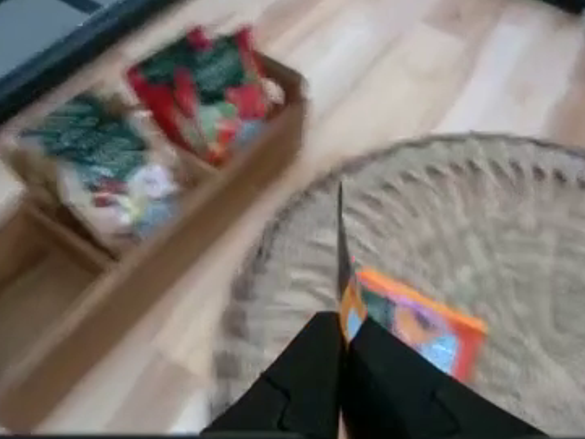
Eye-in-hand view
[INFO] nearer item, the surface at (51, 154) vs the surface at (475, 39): the surface at (51, 154)
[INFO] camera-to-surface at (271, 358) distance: 10.9 in
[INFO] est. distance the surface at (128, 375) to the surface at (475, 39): 15.1 in
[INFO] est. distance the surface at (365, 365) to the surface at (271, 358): 8.1 in
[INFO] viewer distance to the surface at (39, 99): 14.6 in
